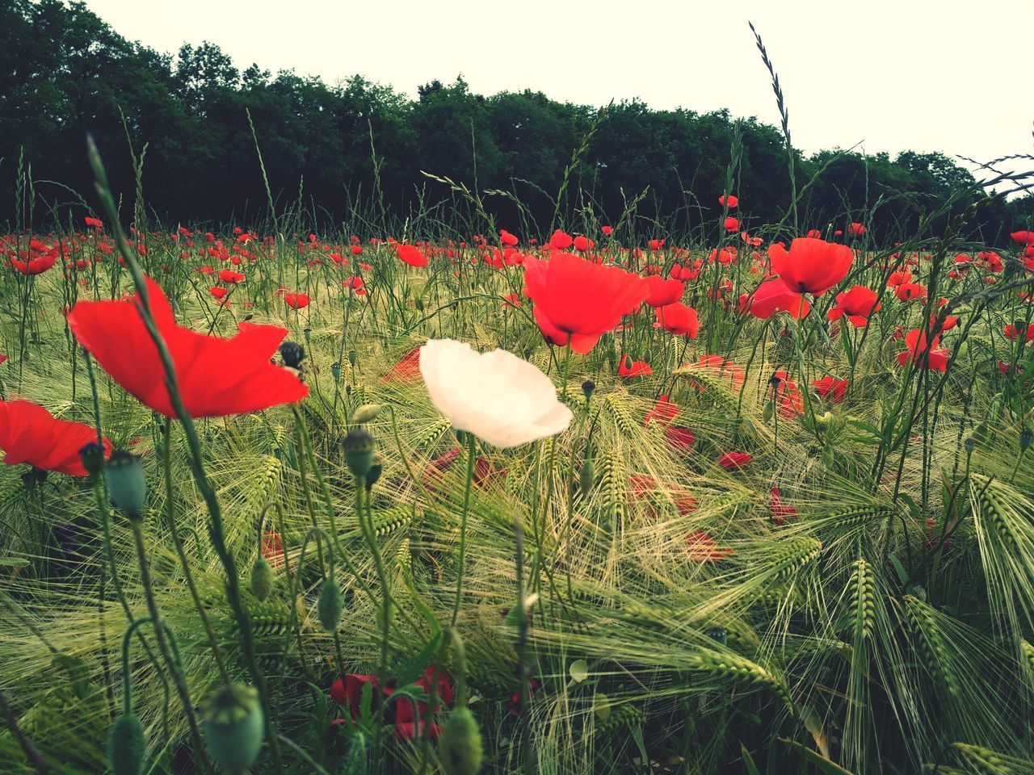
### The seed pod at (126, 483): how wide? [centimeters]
1.1 cm

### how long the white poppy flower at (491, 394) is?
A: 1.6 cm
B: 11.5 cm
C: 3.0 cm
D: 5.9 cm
D

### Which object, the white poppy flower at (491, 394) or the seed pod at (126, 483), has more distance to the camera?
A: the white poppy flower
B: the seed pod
A

